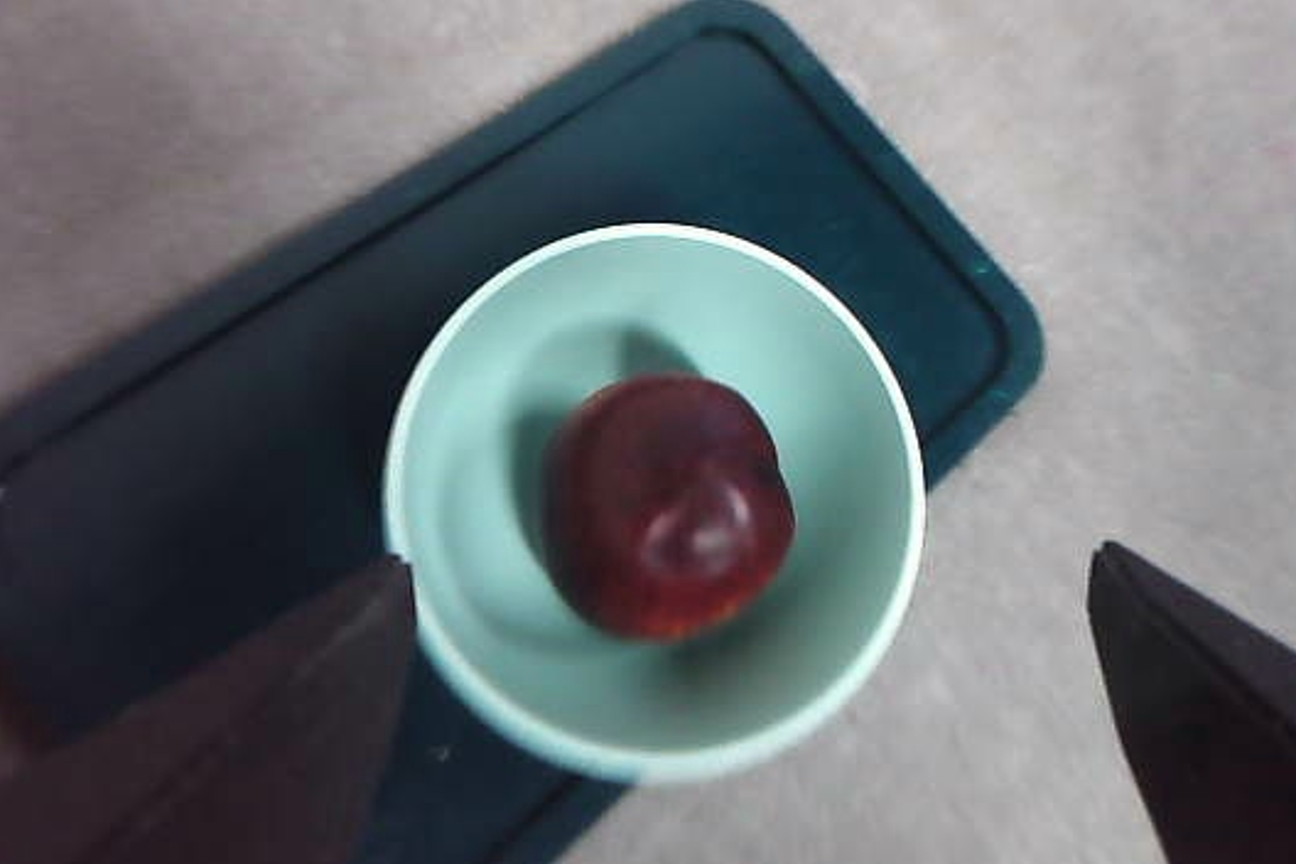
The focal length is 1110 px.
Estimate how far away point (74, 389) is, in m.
0.273
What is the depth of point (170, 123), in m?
0.304
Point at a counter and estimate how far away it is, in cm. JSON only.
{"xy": [1228, 67], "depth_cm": 41.8}
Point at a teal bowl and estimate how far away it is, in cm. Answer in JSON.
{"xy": [477, 391], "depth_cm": 27.3}
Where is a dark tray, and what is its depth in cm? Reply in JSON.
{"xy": [187, 447], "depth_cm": 27.7}
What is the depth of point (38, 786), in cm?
7.8
